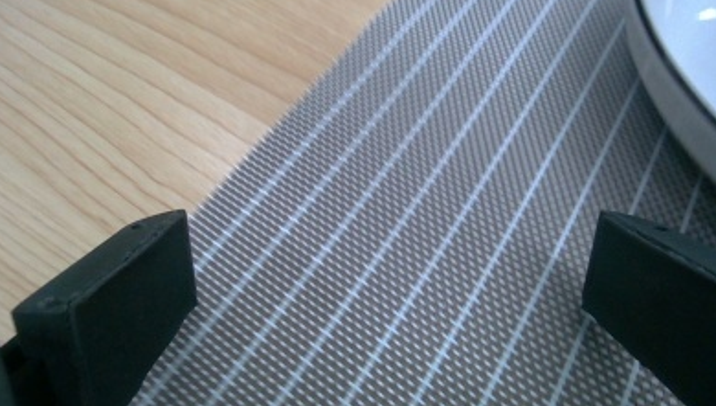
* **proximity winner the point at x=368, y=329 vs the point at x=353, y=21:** the point at x=368, y=329
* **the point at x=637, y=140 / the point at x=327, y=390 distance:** 4.5 inches
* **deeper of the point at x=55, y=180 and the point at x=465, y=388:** the point at x=55, y=180
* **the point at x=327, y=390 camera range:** 3.6 inches
